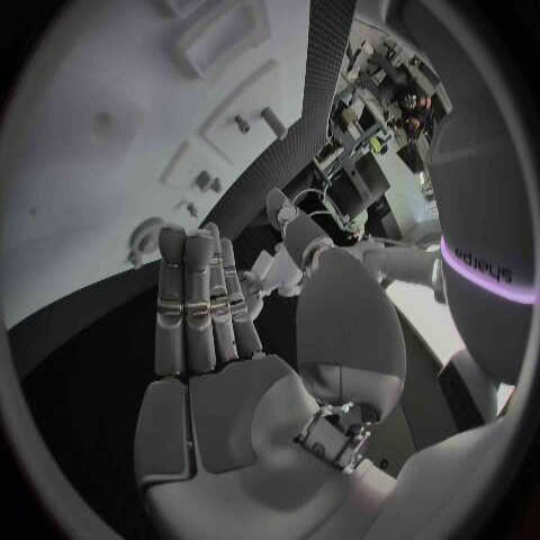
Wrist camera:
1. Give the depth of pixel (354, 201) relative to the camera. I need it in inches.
44.0 in
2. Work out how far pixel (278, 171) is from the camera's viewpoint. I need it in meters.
0.455 m
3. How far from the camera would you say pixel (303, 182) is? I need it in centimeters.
134.9 cm
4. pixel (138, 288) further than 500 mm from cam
no
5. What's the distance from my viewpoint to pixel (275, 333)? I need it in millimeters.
1478 mm
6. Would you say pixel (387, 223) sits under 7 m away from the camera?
yes
